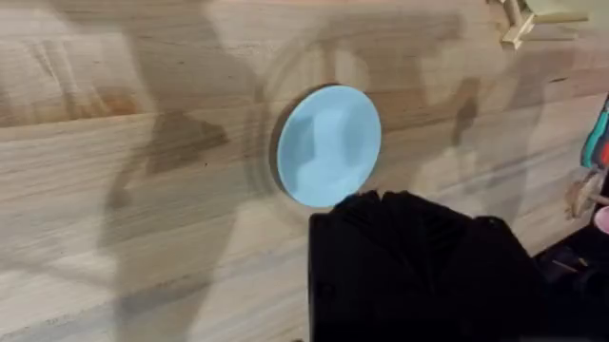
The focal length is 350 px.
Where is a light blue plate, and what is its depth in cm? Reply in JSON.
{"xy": [328, 148], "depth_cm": 32.1}
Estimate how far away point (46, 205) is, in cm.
22.0
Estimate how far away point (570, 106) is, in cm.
56.2
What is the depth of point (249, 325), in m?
0.347
